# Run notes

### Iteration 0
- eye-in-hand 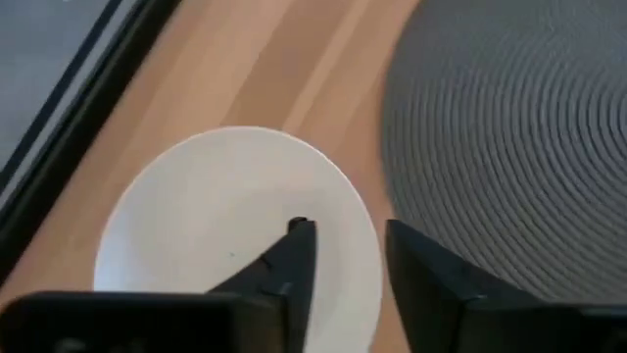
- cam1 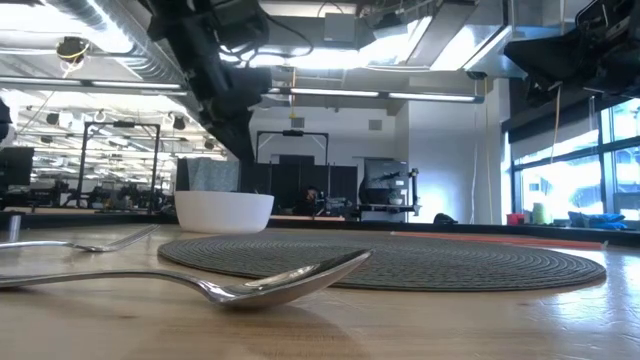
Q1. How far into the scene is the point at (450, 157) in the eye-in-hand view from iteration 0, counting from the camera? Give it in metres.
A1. ~0.212 m


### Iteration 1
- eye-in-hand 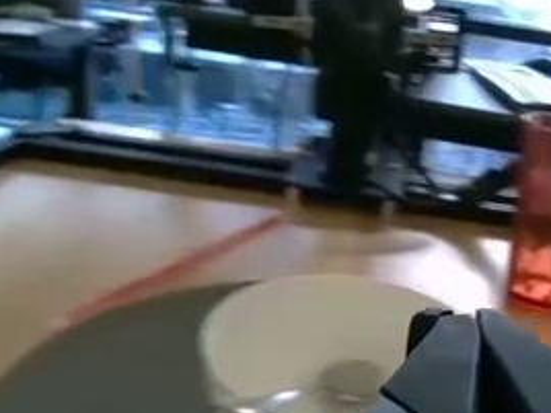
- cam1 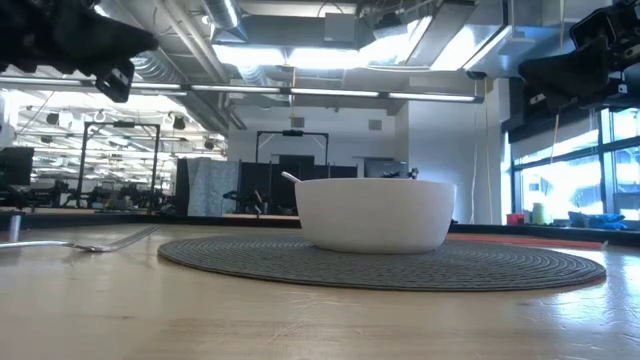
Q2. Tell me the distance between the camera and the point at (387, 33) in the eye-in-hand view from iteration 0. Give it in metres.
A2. ~0.239 m

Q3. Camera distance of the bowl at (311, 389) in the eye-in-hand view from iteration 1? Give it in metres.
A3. ~0.416 m

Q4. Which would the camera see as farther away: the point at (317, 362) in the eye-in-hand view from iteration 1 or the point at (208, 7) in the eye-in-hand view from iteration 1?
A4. The point at (208, 7) in the eye-in-hand view from iteration 1

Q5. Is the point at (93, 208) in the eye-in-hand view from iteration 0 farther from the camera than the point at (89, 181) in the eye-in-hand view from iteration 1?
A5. No

